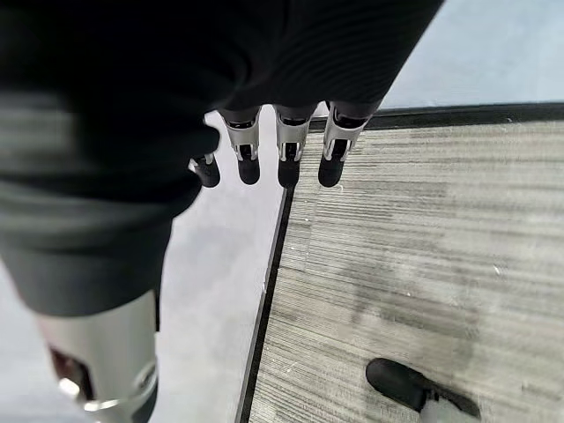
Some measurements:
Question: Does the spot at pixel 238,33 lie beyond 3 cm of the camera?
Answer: yes

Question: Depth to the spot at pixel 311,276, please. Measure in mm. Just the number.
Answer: 726

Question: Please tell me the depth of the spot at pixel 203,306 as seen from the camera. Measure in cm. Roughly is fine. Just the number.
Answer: 53

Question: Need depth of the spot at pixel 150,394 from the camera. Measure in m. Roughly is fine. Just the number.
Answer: 0.09

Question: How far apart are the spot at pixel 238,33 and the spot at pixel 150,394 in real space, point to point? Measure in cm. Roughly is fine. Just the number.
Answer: 10

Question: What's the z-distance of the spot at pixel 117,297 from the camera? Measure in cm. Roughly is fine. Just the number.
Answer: 6

